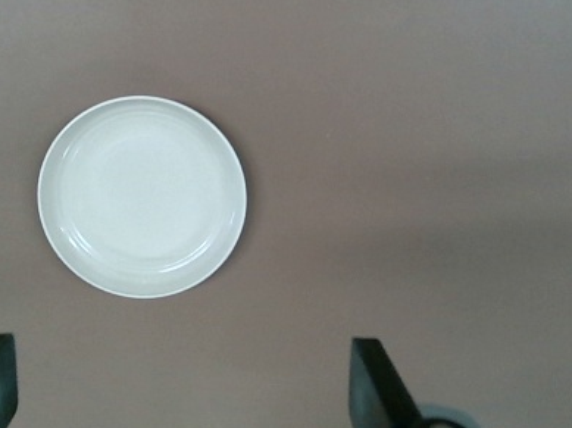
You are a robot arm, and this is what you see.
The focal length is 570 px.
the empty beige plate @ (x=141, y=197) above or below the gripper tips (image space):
above
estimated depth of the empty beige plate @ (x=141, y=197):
56.0 cm
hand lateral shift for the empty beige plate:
6.8 cm to the left
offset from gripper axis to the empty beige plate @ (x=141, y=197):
6.8 cm to the left, 3.9 cm down
